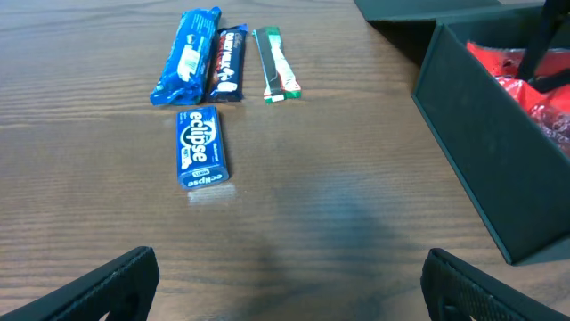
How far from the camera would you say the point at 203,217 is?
9.11 inches

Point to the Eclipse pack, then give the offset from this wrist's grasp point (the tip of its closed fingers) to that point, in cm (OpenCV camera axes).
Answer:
(201,149), offset (-7.1, -4.4, 14.7)

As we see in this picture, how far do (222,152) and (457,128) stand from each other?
0.197 metres

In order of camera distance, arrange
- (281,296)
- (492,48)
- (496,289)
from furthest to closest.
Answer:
(492,48), (281,296), (496,289)

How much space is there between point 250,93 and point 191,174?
0.414ft

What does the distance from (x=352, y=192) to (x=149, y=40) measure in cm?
35.2

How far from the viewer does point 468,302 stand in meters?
0.071

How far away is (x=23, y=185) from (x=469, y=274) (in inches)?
13.42

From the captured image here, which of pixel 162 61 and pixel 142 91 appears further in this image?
pixel 162 61

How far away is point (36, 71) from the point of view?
1.207ft

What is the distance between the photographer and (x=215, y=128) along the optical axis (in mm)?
256

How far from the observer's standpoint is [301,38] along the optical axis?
381 millimetres

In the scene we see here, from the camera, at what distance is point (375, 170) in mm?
250

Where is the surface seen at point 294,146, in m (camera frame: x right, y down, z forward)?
(0.007, -0.014, 0.271)

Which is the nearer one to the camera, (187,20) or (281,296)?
(281,296)

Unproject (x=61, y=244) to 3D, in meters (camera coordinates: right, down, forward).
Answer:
(-0.176, 0.065, 0.223)

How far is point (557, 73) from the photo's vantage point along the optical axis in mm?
207

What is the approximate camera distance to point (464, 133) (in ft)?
0.751
